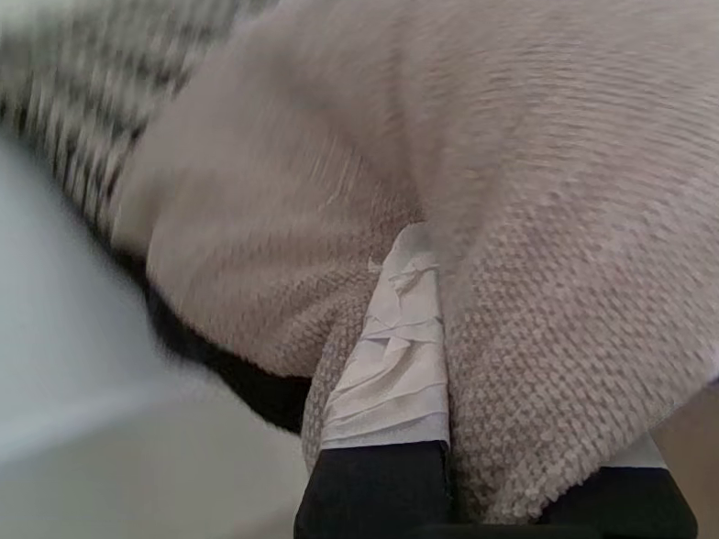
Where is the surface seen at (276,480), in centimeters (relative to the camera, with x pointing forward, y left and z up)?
(75.7, 10.2, -26.5)

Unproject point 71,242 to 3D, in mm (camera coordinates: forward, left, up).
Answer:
(344, 159, 15)

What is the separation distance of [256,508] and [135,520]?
13.4 cm

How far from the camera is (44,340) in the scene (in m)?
0.31

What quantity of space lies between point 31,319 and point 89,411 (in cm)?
5.9

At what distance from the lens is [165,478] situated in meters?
0.73

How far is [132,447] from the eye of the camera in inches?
29.14

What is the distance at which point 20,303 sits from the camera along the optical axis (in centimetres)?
31.7

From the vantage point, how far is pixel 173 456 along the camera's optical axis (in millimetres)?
744

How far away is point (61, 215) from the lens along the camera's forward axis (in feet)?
1.15

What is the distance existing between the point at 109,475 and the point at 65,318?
0.47 metres

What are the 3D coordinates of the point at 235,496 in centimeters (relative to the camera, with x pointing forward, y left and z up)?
(73.5, 14.9, -27.5)

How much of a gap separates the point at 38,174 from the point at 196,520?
488 millimetres

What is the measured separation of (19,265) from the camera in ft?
1.08

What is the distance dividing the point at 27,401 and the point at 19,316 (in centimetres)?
4.7

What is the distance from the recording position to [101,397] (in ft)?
0.98

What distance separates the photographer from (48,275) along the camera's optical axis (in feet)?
1.08
